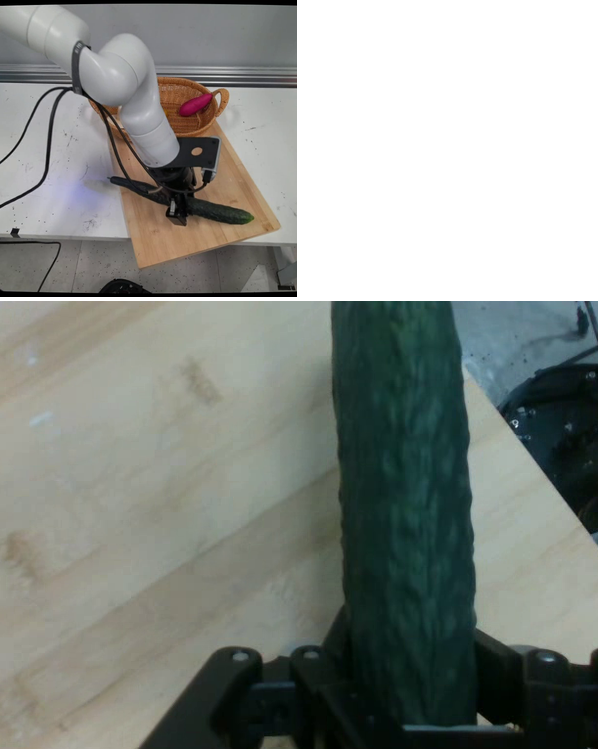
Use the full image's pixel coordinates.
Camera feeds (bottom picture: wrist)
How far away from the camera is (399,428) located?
0.139 meters

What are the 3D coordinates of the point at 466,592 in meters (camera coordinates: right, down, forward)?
(0.039, 0.016, 0.139)

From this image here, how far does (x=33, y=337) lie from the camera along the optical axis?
0.245m

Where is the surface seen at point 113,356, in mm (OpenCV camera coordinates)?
(-76, -69, 244)

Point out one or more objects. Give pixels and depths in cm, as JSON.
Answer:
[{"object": "cucumber", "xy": [404, 508], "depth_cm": 13.7}, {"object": "board", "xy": [140, 518], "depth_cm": 23.5}]

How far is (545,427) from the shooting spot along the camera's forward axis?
0.657 m

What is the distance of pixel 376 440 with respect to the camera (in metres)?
0.141

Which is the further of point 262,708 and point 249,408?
point 249,408

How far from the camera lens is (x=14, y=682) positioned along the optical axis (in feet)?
0.739

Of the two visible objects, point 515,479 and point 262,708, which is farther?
point 515,479

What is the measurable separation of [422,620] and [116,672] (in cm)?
13.8

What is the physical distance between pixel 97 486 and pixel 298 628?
0.097 meters

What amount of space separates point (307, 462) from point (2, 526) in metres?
0.123

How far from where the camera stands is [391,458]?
13.9cm

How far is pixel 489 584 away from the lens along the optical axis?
233 millimetres

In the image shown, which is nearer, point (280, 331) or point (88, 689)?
point (88, 689)

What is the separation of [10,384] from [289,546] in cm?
13.1

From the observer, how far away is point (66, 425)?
0.787 ft
